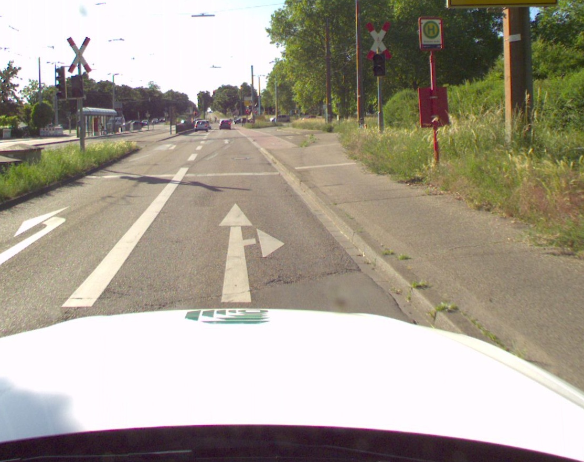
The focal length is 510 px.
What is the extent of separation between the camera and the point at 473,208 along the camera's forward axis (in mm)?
7260

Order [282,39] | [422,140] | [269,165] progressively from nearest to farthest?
1. [422,140]
2. [269,165]
3. [282,39]

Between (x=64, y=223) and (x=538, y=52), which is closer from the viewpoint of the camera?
(x=64, y=223)

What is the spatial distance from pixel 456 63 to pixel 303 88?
17.6 meters

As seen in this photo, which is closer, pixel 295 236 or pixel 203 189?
pixel 295 236

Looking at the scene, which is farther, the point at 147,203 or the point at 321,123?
the point at 321,123

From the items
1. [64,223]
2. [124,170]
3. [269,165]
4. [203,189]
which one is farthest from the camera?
[269,165]

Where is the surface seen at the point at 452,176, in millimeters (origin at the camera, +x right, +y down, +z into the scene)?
(2517, -899, 8582)

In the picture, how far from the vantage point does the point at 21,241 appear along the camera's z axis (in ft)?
20.3

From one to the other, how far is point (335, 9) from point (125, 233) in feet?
162

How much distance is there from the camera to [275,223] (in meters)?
7.48

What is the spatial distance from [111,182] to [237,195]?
3847 mm

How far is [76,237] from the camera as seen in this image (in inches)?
253

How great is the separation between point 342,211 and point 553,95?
1105 cm

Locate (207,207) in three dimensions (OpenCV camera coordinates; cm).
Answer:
(-144, -38, 859)

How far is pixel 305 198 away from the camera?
9.62 meters

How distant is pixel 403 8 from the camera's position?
184 ft

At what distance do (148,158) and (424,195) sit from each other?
13.1 meters

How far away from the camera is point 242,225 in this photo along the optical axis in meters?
7.27

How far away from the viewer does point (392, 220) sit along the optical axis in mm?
6898

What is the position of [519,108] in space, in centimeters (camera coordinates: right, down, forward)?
(710, -386, 1681)

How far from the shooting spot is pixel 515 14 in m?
68.6

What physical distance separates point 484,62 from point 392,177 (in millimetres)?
56593
